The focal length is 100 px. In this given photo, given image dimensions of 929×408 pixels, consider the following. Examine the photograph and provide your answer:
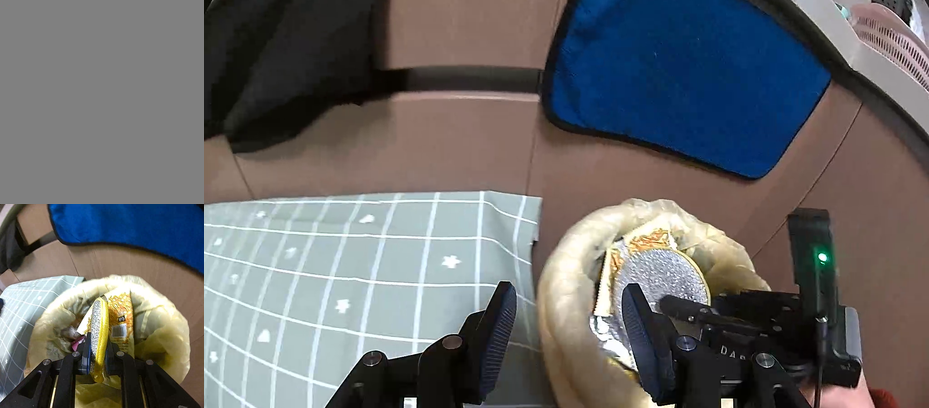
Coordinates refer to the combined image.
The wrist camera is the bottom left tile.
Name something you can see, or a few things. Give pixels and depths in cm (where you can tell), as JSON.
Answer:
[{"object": "pale yellow bag", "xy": [167, 329], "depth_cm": 10.3}, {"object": "grey-green grid cloth", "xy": [12, 314]}, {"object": "blue towel", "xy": [130, 224]}, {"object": "orange noodle wrapper", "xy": [120, 317], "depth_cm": 13.3}]

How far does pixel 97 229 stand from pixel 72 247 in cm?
7.7

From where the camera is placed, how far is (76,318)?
179 mm

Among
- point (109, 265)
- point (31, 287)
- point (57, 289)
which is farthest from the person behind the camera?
point (31, 287)

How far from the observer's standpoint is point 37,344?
114mm

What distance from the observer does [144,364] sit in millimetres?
65

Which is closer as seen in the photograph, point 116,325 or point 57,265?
point 116,325

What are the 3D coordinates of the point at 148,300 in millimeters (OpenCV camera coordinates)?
(71, -9, 135)

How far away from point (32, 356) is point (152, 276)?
0.262m

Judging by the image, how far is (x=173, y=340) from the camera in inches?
3.50

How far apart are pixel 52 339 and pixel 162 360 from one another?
0.552 ft

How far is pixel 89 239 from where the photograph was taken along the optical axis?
0.150m

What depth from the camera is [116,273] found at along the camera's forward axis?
0.206 meters

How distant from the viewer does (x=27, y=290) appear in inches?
10.71

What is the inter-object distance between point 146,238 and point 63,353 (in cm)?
24.0

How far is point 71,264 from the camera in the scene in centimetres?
22.4

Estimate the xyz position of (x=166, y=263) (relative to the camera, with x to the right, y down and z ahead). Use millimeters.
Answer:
(124, -83, 140)

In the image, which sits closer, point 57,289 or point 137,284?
point 137,284
